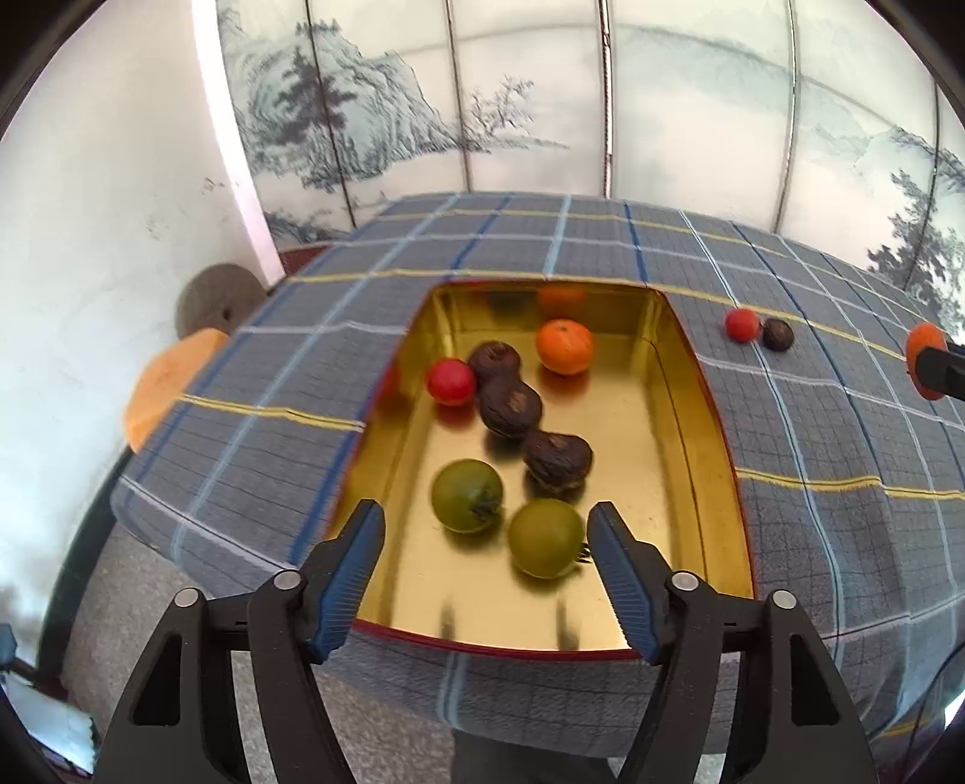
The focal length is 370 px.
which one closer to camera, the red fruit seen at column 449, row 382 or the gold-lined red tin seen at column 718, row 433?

The gold-lined red tin is nearer the lens.

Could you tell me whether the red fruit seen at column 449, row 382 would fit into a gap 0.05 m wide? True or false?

true

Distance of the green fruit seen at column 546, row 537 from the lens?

It's about 6.0 in away.

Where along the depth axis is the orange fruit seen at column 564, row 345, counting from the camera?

I'd say 9.4 in.

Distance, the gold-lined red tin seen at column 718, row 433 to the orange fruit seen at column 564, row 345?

They're about 4.6 in apart.

